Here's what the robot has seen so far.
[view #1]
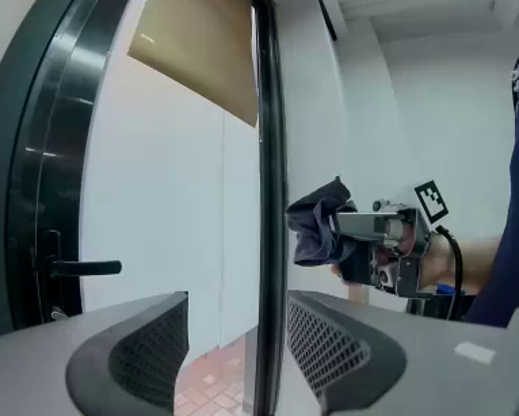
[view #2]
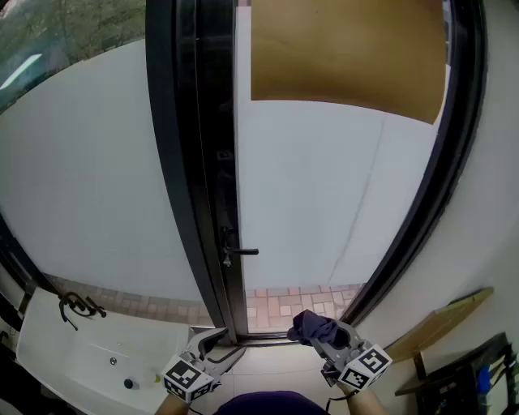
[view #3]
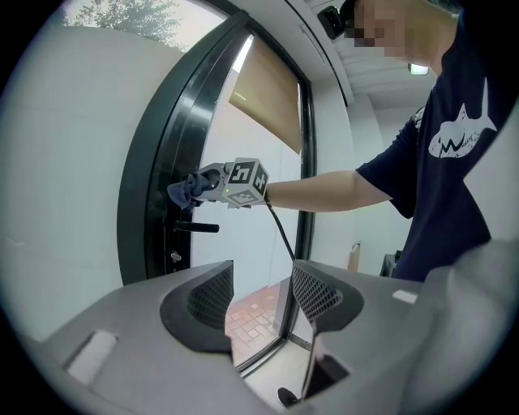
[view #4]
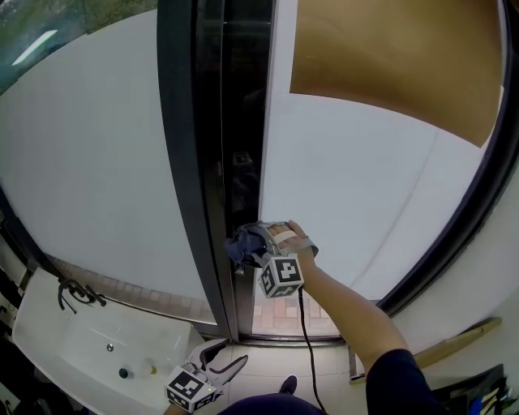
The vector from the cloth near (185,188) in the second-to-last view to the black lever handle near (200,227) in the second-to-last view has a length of 4.1 in.
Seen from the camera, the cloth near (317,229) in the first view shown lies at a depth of 9.3 in.
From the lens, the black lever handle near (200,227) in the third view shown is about 11.6 in away.
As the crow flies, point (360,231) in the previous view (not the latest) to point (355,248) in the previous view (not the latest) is 11.8 in.
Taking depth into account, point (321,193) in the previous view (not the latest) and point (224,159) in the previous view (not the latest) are 13.1 in apart.
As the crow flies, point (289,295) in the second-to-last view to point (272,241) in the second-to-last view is 23.4 in.
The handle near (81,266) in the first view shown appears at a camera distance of 9.8 in.
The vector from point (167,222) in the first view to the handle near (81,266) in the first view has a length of 9.3 in.
